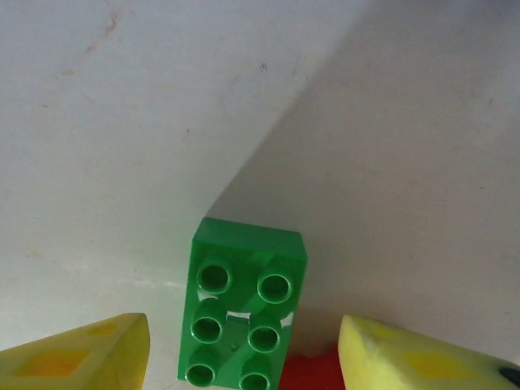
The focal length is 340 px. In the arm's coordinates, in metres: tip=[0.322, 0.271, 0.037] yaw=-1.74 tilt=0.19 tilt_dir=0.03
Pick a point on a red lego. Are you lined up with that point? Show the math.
Red lego: pixel (286, 386)
Where the gripper would land: (245, 328)
Offset right in the image ~ 0.014 m
Offset up in the image ~ -0.026 m
Image right, in the arm's axes = (cos(yaw), sin(yaw)) = (cos(-1.74), sin(-1.74)) = (-0.168, -0.986)
Image up, in the arm's axes = (-sin(yaw), cos(yaw)) = (0.986, -0.168)
Move = offset right * image right + offset up * image up = 0.014 * (-0.168, -0.986) + (-0.026) * (0.986, -0.168) = (-0.028, -0.009) m
New position = tip + move = (0.322, 0.271) + (-0.028, -0.009) = (0.294, 0.262) m
Length of the move = sqrt((-0.028)**2 + (-0.009)**2) = 0.029 m
Lined up (within 0.02 m)? 0.029 >= 0.02, so no
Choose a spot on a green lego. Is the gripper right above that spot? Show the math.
Green lego: pixel (244, 313)
Where the gripper would land: (245, 328)
Offset right in the image ~ 0.000 m
Offset up in the image ~ 0.004 m
Image right, in the arm's axes = (cos(yaw), sin(yaw)) = (cos(-1.74), sin(-1.74)) = (-0.168, -0.986)
Image up, in the arm's axes = (-sin(yaw), cos(yaw)) = (0.986, -0.168)
Move = offset right * image right + offset up * image up = 0.000 * (-0.168, -0.986) + 0.004 * (0.986, -0.168) = (0.004, -0.001) m
New position = tip + move = (0.322, 0.271) + (0.004, -0.001) = (0.326, 0.270) m
Length of the move = sqrt(0.004**2 + (-0.001)**2) = 0.004 m
Lined up (within 0.02 m)? 0.004 < 0.02, so yes
